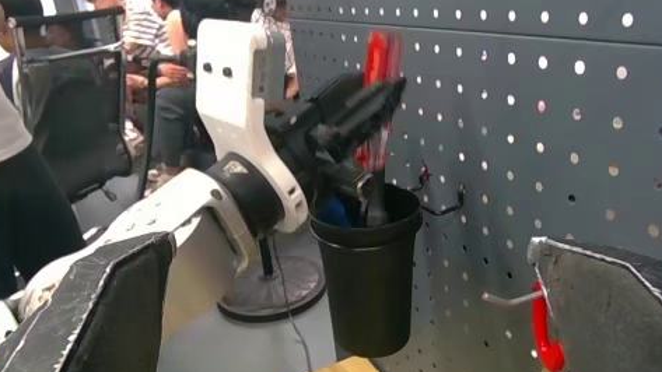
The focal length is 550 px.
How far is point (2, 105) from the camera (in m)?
1.068
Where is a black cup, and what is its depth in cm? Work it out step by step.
Location: (368, 262)
Edges: (327, 282), (412, 265)
Apparent span = √((412 - 327)² + (282 - 265)²) = 87 px
Real span ≈ 6.3 cm
Distance from the camera = focal length · real span / apparent span = 550 · 6.3 / 87 = 39.8 cm
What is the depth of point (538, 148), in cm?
31.3
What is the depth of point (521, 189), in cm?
33.3
